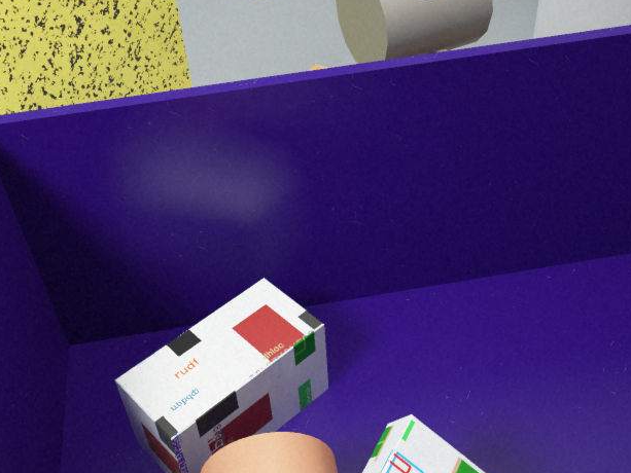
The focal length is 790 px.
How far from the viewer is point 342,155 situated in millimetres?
560

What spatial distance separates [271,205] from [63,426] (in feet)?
0.742

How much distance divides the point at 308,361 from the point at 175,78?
628 mm

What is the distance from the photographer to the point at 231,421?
522 millimetres

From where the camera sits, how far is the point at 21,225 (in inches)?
21.70

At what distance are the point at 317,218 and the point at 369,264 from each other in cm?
7.0

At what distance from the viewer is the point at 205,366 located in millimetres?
523

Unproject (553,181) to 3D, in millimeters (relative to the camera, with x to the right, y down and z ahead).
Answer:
(184, -43, 613)

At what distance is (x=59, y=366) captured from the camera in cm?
59.8

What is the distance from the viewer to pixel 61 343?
615 mm

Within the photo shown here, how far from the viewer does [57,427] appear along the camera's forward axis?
0.566 metres

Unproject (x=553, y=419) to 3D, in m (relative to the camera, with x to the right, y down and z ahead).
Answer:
(0.170, 0.131, 0.568)

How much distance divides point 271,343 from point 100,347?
0.179 m

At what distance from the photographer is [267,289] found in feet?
1.878

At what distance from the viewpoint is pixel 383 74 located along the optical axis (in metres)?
0.521

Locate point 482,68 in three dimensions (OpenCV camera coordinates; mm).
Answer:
(112, -113, 532)

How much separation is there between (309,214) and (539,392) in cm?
21.5

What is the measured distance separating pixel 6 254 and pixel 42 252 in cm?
6.1
